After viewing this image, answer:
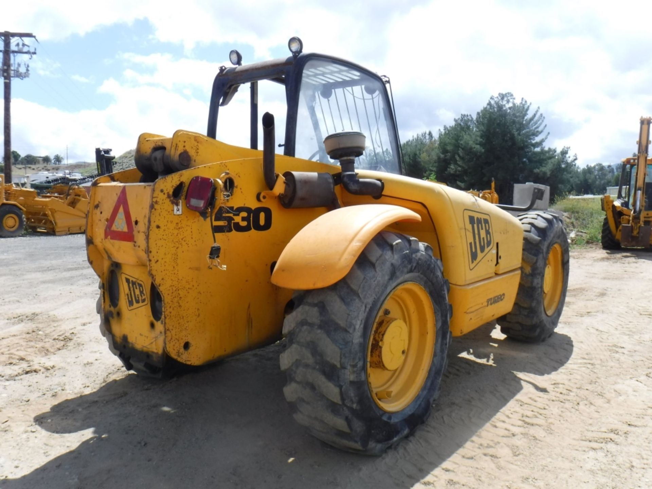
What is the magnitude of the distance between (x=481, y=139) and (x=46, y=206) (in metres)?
22.1

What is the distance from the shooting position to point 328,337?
249 cm

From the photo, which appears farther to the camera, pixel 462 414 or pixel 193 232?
pixel 462 414

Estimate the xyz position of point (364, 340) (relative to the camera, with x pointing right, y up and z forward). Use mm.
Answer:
(192, -477, 2570)

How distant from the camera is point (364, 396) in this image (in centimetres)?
257

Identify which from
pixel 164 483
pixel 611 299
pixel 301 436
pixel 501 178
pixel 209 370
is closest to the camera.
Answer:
pixel 164 483

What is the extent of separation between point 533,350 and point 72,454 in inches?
148

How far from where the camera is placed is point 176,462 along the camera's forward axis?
8.95ft

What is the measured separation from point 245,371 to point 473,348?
6.85 ft

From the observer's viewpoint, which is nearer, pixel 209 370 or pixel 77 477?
pixel 77 477

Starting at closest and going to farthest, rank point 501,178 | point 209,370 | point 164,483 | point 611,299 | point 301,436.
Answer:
point 164,483
point 301,436
point 209,370
point 611,299
point 501,178

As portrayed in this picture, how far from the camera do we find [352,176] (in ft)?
10.5

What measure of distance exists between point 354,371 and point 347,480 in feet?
1.79

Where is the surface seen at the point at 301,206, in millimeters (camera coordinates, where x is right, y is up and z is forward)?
(-147, 222, 3053)

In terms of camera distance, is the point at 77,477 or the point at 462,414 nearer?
the point at 77,477

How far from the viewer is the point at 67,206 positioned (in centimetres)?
1739

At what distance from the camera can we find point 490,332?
5.25 m

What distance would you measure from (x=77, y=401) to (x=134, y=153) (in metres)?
1.76

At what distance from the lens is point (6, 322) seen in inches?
213

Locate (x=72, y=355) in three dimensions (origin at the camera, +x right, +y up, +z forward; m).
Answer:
(-2.17, -0.95, 4.41)

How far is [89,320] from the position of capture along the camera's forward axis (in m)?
5.45

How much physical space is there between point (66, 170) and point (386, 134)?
196 ft

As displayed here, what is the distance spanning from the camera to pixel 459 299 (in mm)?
3451
